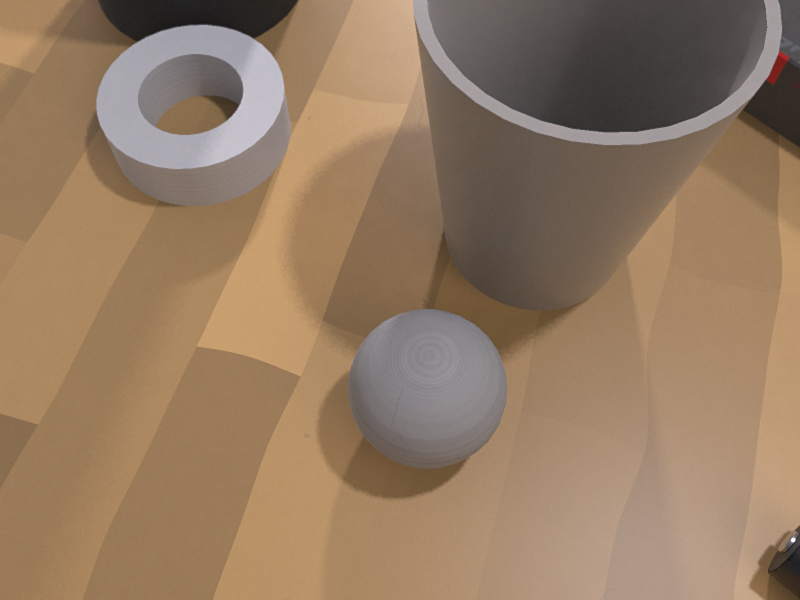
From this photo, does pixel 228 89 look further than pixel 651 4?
Yes

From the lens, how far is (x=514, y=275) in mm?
228

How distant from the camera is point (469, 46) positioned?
0.221 m

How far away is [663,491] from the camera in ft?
0.734

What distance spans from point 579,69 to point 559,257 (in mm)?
60

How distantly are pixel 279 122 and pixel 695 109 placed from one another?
0.121 meters

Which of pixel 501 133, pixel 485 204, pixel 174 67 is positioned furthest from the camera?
pixel 174 67

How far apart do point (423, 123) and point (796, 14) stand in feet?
0.394

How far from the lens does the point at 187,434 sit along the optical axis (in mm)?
230

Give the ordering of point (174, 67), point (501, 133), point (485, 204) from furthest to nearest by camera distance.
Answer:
point (174, 67) > point (485, 204) > point (501, 133)

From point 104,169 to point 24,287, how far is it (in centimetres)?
4.6

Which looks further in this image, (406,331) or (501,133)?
(406,331)

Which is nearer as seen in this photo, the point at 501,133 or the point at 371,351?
the point at 501,133

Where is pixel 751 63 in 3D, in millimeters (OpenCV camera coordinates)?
(73, -49, 179)

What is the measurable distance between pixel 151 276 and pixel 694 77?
0.521 feet

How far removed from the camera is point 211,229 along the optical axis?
0.856ft

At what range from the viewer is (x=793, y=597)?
212mm

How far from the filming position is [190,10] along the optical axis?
0.912 feet

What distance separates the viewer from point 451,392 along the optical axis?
196 mm

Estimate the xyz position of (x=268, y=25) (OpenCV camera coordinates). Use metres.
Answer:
(-0.046, -0.095, 0.298)

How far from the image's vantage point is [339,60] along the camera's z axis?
29.3cm

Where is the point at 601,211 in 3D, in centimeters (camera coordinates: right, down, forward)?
(4.4, -2.0, 18.9)

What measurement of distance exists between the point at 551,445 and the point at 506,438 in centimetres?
1.2
